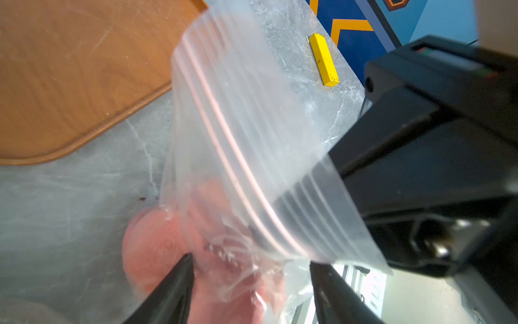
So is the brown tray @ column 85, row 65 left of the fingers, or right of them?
Looks like left.
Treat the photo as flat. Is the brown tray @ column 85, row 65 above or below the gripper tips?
The brown tray @ column 85, row 65 appears above the gripper tips in the photo.
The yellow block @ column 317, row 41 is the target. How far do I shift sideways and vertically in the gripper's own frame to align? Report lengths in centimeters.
Move the gripper 11.4 centimeters right and 11.7 centimeters up.
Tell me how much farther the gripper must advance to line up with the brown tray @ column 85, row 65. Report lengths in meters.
Roughly 0.094 meters ahead of the tips.
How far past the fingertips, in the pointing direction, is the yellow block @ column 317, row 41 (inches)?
Approximately 12.4 inches.
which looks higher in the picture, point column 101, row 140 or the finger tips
Point column 101, row 140 is higher in the picture.
